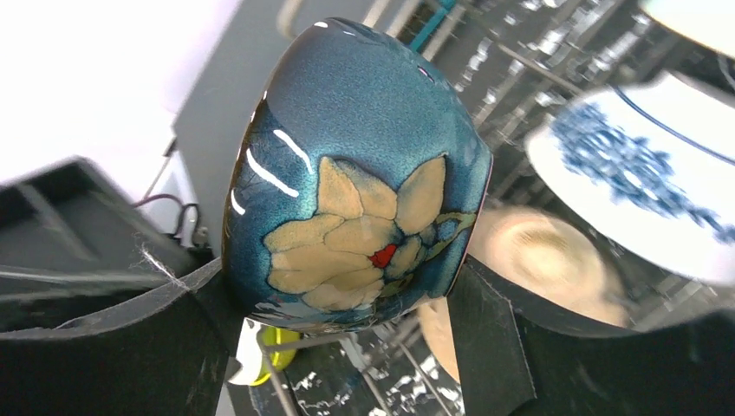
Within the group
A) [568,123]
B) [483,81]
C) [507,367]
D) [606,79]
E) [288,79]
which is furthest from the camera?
[483,81]

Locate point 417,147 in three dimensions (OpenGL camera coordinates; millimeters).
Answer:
(13, 17, -103)

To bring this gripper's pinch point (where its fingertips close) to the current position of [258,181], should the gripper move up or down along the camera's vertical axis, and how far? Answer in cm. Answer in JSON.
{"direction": "up", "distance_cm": 2.6}

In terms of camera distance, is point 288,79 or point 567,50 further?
point 567,50

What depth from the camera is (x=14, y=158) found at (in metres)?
0.60

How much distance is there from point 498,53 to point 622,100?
19.1cm

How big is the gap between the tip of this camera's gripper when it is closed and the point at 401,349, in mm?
250

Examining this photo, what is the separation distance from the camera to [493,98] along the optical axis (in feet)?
1.10

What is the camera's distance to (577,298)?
0.17m

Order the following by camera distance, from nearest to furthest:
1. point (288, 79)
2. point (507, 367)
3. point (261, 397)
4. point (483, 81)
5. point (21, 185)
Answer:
1. point (507, 367)
2. point (288, 79)
3. point (21, 185)
4. point (483, 81)
5. point (261, 397)

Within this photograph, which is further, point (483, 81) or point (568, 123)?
point (483, 81)

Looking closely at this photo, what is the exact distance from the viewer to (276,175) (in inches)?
3.88

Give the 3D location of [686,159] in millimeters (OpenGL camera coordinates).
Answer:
(124, 20, -145)

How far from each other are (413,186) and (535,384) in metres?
0.06

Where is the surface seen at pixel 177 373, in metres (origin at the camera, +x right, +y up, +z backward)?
(-0.043, -0.037, -0.084)

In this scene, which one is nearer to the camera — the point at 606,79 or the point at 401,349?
the point at 606,79

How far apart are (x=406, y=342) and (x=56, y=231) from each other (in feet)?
0.97

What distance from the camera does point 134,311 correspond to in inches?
3.21

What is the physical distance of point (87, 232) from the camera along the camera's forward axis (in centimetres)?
14.8

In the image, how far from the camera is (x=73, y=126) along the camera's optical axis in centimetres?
60.9

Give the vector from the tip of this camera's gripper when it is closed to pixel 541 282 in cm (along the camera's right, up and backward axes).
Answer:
(9.1, -1.6, -3.2)

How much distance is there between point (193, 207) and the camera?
23.66 inches

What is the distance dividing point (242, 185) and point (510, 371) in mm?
80

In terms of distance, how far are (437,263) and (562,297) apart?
0.09 m

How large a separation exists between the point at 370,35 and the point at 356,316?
0.09 meters

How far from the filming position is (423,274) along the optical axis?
0.395 feet

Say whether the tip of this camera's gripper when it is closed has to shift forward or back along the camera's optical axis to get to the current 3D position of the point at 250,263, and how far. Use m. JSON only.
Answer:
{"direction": "back", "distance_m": 0.042}
